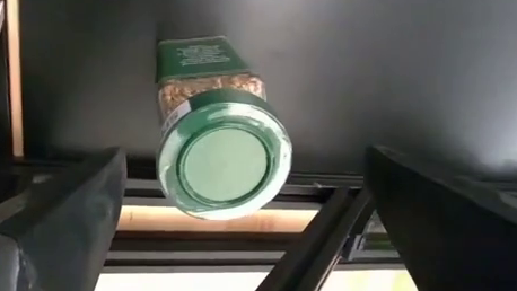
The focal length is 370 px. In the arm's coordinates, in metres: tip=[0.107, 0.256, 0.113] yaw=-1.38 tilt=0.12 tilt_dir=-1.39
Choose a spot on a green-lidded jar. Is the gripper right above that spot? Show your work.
Green-lidded jar: pixel (224, 160)
Spot straight below the gripper: (244, 148)
Offset right in the image: about -0.007 m
Offset up in the image: about -0.004 m
Image right, in the arm's axes = (cos(yaw), sin(yaw)) = (cos(-1.38), sin(-1.38)) = (0.190, -0.982)
Image up, in the arm's axes = (-sin(yaw), cos(yaw)) = (0.982, 0.190)
Move = offset right * image right + offset up * image up = -0.007 * (0.190, -0.982) + (-0.004) * (0.982, 0.190) = (-0.005, 0.006) m
New position = tip + move = (0.107, 0.256) + (-0.005, 0.006) = (0.102, 0.262) m
Length of the move = sqrt((-0.005)^2 + 0.006^2) = 0.008 m
Lined up (within 0.02 m)? 0.008 < 0.02, so yes
